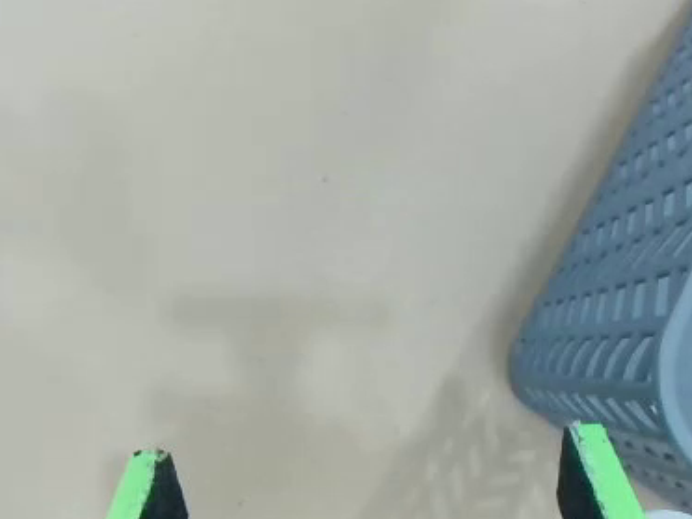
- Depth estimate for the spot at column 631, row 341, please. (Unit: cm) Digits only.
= 15.8
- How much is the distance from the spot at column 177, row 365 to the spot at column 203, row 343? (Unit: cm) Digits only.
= 1.3
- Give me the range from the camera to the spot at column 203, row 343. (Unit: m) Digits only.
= 0.244
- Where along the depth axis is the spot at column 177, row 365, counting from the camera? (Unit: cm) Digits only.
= 24.2
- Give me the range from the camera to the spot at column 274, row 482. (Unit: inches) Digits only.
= 9.5
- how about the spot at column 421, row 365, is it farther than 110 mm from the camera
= yes
